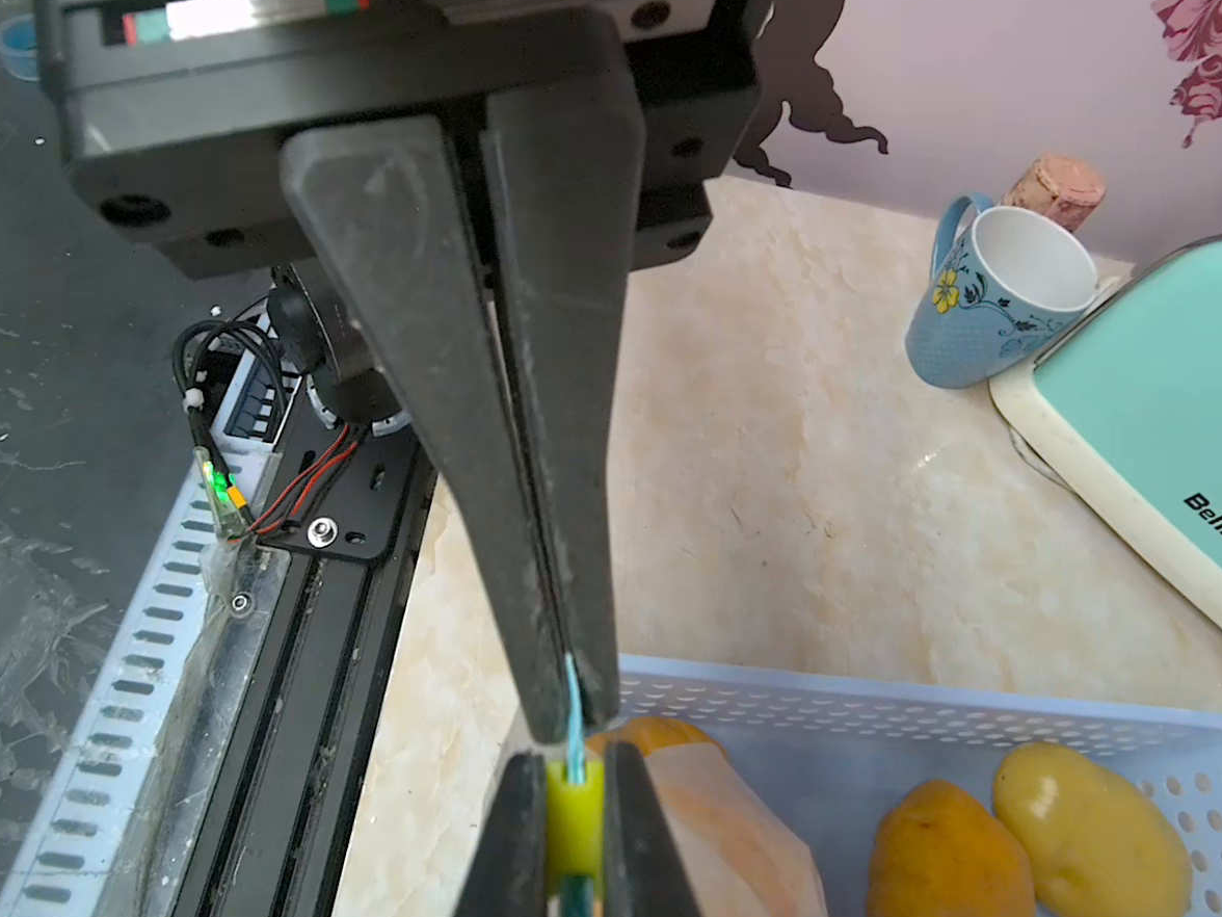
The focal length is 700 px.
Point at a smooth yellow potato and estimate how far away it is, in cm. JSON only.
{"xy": [1111, 865], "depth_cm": 31.1}
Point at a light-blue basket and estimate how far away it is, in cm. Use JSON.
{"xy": [833, 743], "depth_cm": 36.4}
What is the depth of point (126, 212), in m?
0.097
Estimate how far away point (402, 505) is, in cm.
39.8
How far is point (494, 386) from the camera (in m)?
0.092
